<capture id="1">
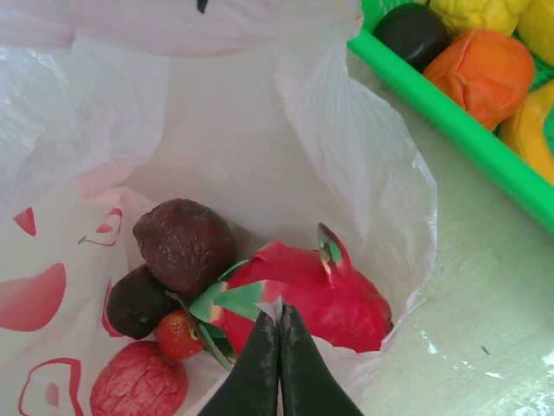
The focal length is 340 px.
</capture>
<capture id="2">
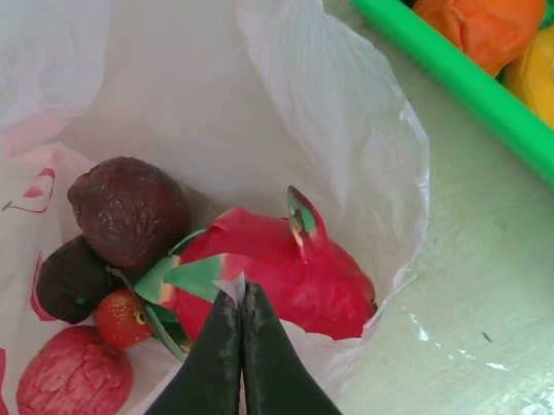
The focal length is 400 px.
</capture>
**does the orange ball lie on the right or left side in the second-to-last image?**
right

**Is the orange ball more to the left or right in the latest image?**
right

